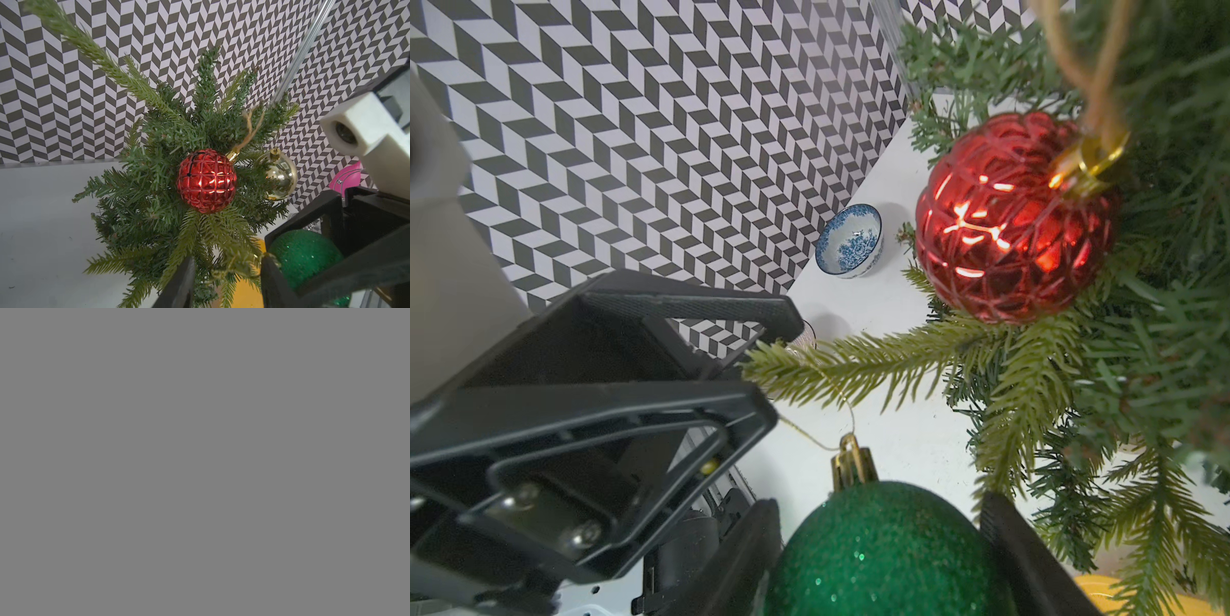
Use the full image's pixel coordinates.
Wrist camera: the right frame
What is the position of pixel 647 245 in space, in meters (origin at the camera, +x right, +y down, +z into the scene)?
(-0.267, -0.090, 0.563)

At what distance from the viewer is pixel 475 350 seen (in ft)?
0.379

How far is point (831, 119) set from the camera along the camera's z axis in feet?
2.200

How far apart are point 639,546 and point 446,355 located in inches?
3.11

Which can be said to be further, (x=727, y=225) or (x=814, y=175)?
(x=814, y=175)

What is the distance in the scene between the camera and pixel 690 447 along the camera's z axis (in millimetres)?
114

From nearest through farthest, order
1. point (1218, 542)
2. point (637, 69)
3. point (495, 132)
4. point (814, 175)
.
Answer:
point (1218, 542), point (495, 132), point (637, 69), point (814, 175)

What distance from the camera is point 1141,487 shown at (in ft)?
0.526

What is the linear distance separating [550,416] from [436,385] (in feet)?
0.153

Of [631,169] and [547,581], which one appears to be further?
[631,169]

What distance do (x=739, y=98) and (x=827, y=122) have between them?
181mm

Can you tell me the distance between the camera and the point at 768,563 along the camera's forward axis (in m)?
0.083

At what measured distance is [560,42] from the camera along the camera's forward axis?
420 mm

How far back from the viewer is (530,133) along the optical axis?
0.434 meters

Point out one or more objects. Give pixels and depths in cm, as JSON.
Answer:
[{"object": "glittery green bauble", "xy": [879, 561], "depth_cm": 6.5}]

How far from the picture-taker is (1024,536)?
0.069 m

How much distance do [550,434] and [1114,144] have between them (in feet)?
0.485

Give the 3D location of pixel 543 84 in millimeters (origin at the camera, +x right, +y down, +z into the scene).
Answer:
(-315, -238, 425)
